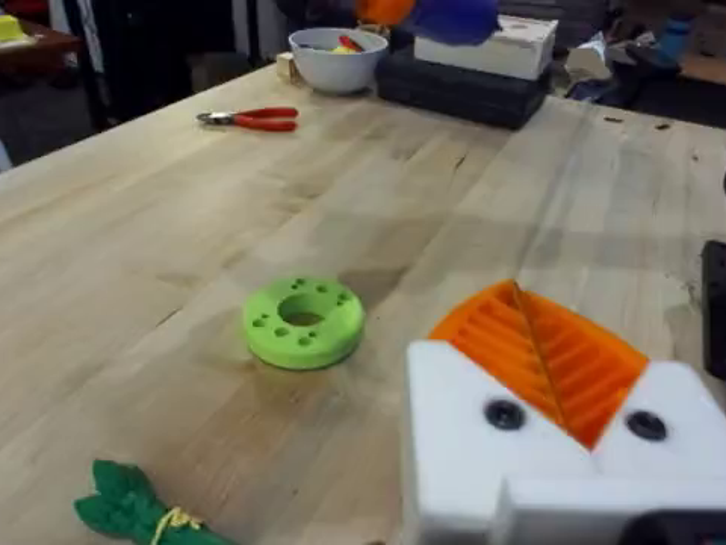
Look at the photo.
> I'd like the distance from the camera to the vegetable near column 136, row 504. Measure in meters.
0.286
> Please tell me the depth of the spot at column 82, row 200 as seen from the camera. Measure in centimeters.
57.0
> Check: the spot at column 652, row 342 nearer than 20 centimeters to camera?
no
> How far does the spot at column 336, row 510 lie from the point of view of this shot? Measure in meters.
0.305
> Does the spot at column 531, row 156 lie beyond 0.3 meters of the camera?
yes
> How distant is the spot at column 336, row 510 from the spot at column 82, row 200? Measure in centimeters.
43.0
